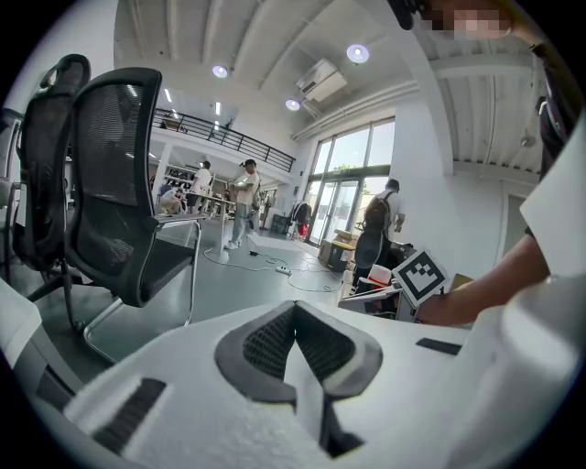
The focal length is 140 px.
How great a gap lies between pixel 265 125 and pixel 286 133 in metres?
1.051

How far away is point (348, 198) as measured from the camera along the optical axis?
13.074 feet

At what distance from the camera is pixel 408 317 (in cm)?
14.8

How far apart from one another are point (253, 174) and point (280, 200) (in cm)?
441.5

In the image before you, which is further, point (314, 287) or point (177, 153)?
point (177, 153)

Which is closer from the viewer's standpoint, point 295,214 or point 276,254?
point 276,254

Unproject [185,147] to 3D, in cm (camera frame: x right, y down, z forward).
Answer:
(-403.2, -323.3, 391.9)

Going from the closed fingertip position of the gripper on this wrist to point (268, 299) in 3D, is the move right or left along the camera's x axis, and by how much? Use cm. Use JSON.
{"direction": "left", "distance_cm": 22.5}

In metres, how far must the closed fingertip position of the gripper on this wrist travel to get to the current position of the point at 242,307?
1.084

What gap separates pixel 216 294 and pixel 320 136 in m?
6.449

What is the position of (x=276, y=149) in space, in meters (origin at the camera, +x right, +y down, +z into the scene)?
(-0.715, -3.856, 5.748)

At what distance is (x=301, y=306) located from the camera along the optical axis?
0.095 m

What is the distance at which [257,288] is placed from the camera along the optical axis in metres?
1.316

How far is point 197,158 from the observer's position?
4.725 m

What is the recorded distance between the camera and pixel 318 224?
189.17 inches

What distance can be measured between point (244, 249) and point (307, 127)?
5.732 meters

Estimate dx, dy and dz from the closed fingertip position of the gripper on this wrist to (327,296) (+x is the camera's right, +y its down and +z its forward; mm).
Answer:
(407, 697, 1430)

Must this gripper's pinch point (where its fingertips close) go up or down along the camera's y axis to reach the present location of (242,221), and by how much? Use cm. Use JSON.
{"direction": "up", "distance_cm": 25.8}

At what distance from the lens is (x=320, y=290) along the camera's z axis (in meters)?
1.631

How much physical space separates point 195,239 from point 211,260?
114.7 cm

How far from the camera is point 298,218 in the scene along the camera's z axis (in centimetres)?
484.0

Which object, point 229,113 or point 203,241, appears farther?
point 229,113

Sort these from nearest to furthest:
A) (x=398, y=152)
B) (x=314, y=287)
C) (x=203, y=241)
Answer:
(x=314, y=287) → (x=203, y=241) → (x=398, y=152)

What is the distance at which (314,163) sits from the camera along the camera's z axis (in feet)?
18.153

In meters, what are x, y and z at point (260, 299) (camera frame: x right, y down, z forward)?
(-0.284, 0.590, 1.140)

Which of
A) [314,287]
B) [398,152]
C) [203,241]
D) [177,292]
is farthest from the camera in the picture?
[398,152]

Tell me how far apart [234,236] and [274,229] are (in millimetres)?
3811
